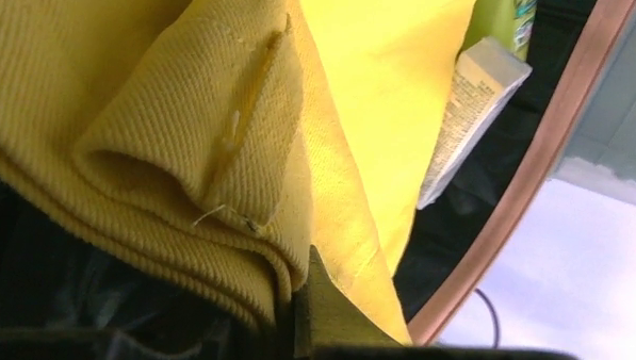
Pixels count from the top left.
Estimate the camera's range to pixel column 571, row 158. 41.9 centimetres
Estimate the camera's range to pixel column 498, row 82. 27.4 centimetres
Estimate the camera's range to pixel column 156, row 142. 7.8 centimetres
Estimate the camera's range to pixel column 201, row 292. 8.1 centimetres
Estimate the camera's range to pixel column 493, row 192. 40.0 centimetres
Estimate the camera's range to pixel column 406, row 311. 34.4 centimetres
